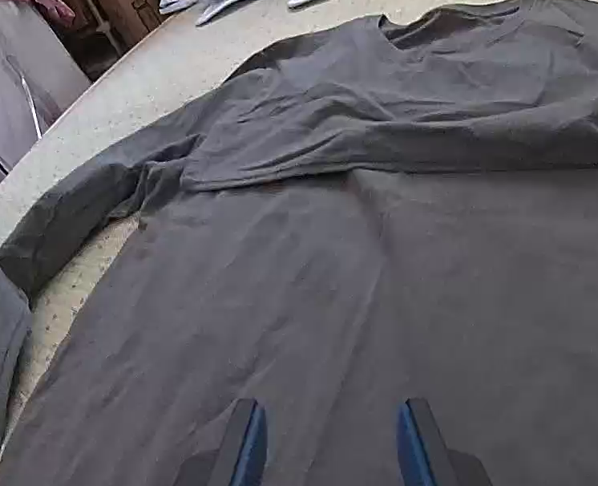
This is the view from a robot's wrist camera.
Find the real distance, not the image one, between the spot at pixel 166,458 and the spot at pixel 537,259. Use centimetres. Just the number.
21.8
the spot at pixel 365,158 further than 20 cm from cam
yes
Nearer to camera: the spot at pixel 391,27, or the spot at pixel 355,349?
spot at pixel 355,349
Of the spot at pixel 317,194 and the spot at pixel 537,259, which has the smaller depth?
spot at pixel 537,259
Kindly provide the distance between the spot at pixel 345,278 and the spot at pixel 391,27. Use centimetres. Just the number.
31.9
